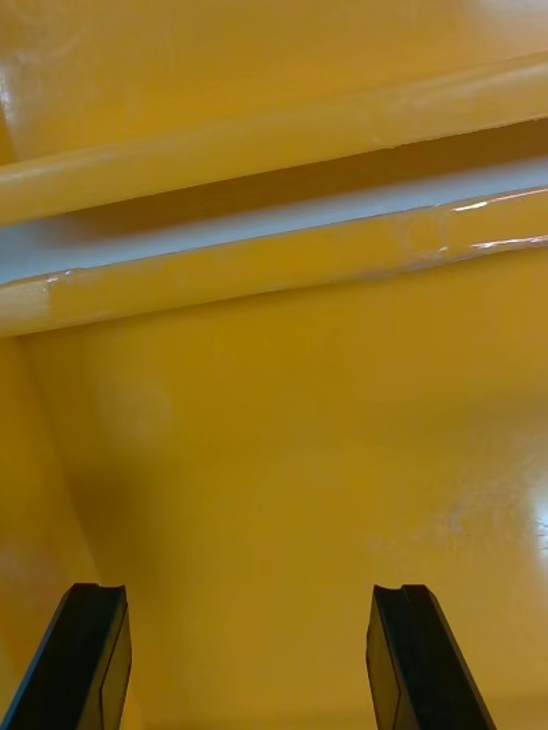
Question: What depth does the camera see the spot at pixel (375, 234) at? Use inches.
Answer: Approximately 6in

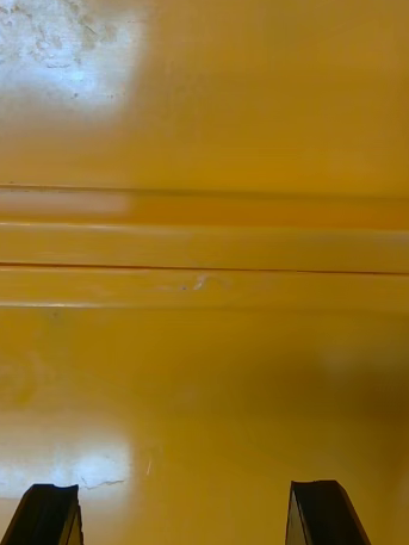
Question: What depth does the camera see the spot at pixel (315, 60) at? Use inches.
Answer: Approximately 8in

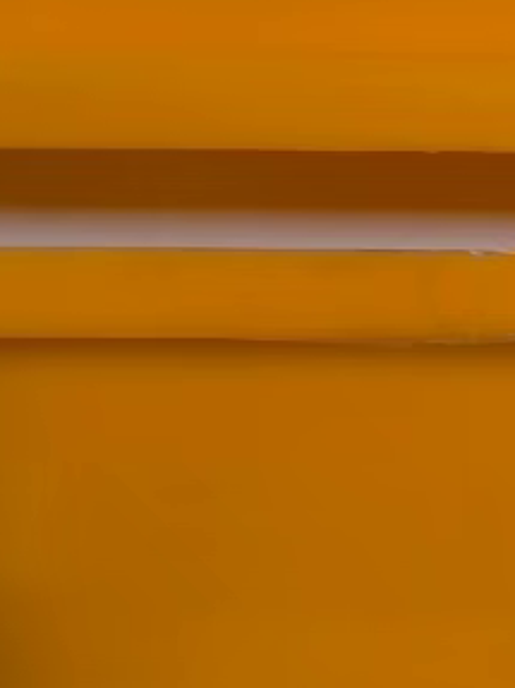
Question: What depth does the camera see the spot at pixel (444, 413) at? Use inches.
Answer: Approximately 9in

